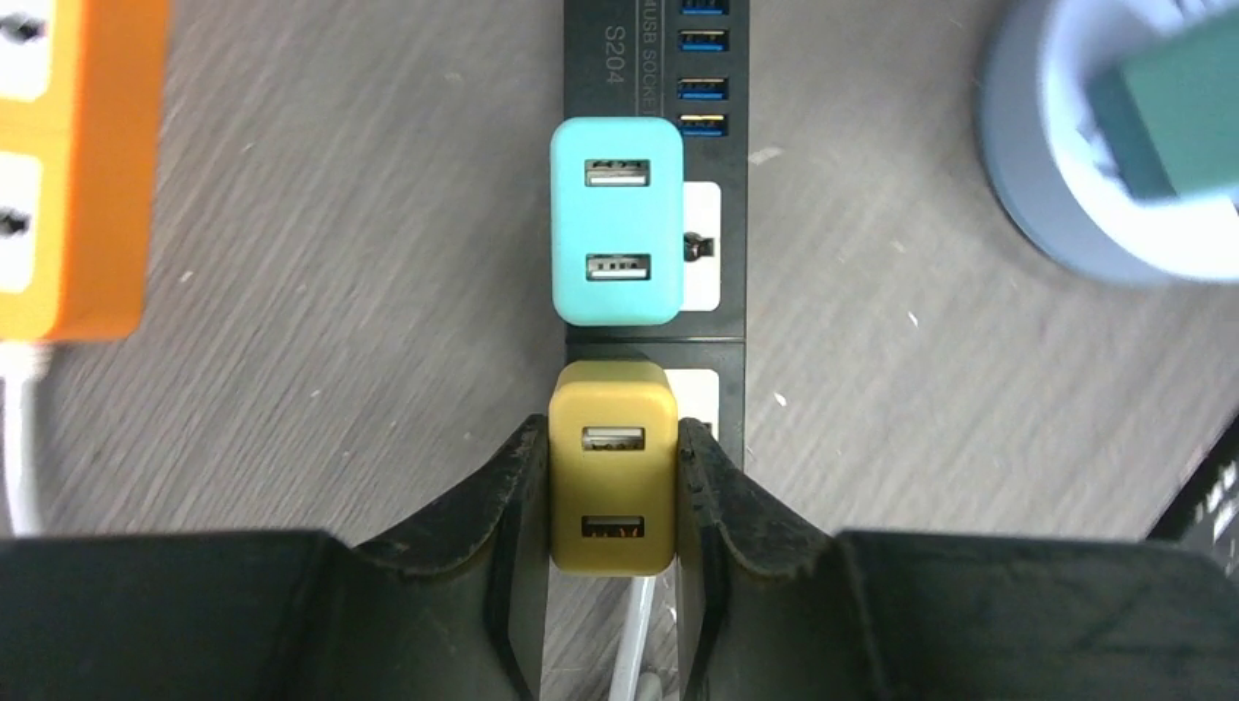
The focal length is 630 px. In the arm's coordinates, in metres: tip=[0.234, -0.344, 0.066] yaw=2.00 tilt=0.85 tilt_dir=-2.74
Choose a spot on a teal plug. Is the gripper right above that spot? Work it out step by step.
Teal plug: pixel (617, 241)
Where the gripper would land: (608, 430)
Gap right in the image ≈ 0.002 m
Gap up in the image ≈ 0.040 m
Image right, in the arm's axes = (cos(yaw), sin(yaw)) = (cos(2.00), sin(2.00)) = (-0.416, 0.909)
Image up, in the arm's axes = (-sin(yaw), cos(yaw)) = (-0.909, -0.416)
Move = gap right × image right + gap up × image up = 0.002 × (-0.416, 0.909) + 0.040 × (-0.909, -0.416) = (-0.037, -0.015) m
New position = tip + move = (0.234, -0.344) + (-0.037, -0.015) = (0.197, -0.359) m
Length of the move = √((-0.037)² + (-0.015)²) = 0.040 m
Lined up (within 0.02 m)? 0.040 ≥ 0.02, so no
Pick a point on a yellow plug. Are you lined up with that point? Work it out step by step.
Yellow plug: pixel (614, 497)
Where the gripper would land: (608, 430)
Gap right in the image ≈ 0.001 m
Gap up in the image ≈ -0.010 m
Image right, in the arm's axes = (cos(yaw), sin(yaw)) = (cos(2.00), sin(2.00)) = (-0.416, 0.909)
Image up, in the arm's axes = (-sin(yaw), cos(yaw)) = (-0.909, -0.416)
Move = gap right × image right + gap up × image up = 0.001 × (-0.416, 0.909) + (-0.010) × (-0.909, -0.416) = (0.009, 0.005) m
New position = tip + move = (0.234, -0.344) + (0.009, 0.005) = (0.243, -0.339) m
Length of the move = √(0.009² + 0.005²) = 0.010 m
Lined up (within 0.02 m)? 0.010 < 0.02, so yes
